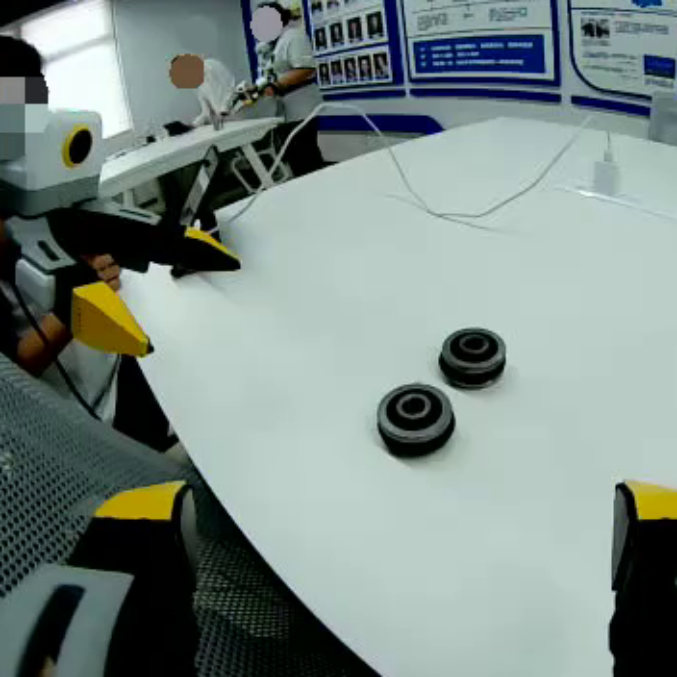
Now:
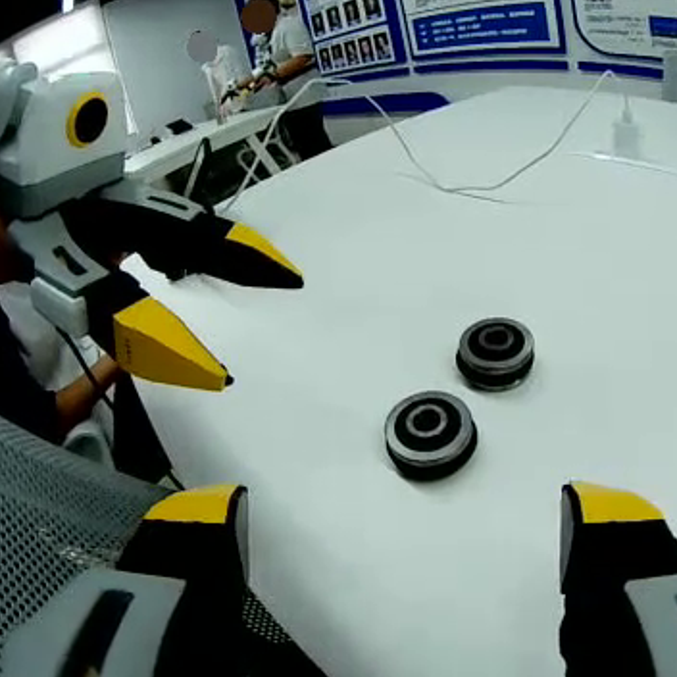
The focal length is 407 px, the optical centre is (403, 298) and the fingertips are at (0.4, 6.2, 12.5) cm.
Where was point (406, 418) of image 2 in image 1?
[397, 403]
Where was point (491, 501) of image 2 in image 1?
[468, 478]
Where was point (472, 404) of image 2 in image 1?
[451, 397]
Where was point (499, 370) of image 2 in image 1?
[475, 370]
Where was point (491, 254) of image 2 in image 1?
[472, 275]
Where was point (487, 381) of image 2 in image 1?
[464, 380]
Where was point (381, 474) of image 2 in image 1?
[371, 449]
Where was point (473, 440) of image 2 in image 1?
[451, 425]
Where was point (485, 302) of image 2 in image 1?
[465, 315]
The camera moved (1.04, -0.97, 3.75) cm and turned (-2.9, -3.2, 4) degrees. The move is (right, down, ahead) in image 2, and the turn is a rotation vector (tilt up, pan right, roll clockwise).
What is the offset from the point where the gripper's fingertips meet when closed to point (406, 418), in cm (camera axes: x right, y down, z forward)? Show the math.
Same point in image 1: (397, 403)
Lens distortion: small
With the camera's turn undone = (397, 403) rotated by (2.9, 3.2, -4) degrees = (426, 381)
Shift in y = 381 − 418 = -37 px
Pixels from centre = 381 − 298 = 83 px
Depth = (focal length × move down − pixels from centre × move ahead) ÷ shift = (407 × (-0.97) − 83 × 3.75) ÷ (-37) = (-394.79 − 311.25) ÷ (-37) = -706.04 ÷ (-37) = 19.1 cm
Right of the camera ≈ 0.1 cm
Down from the camera ≈ 5.8 cm
Offset = (right, down, depth) − fingertips = (0.1, 5.8, 19.1) − (0.4, 6.2, 12.5) = (-0.3, -0.4, 6.6) cm
If I closed now, would that point be between the fingertips? no
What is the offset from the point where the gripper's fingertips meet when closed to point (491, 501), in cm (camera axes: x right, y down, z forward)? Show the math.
Same point in image 1: (468, 478)
Lens distortion: too large to triangulate
Estimated depth ≈ 16.4 cm
Right of the camera ≈ 3.9 cm
Down from the camera ≈ 9.1 cm
Offset = (right, down, depth) − fingertips = (3.9, 9.1, 16.4) − (0.4, 6.2, 12.5) = (3.5, 2.9, 3.9) cm
If I closed now, would that point be between the fingertips? no
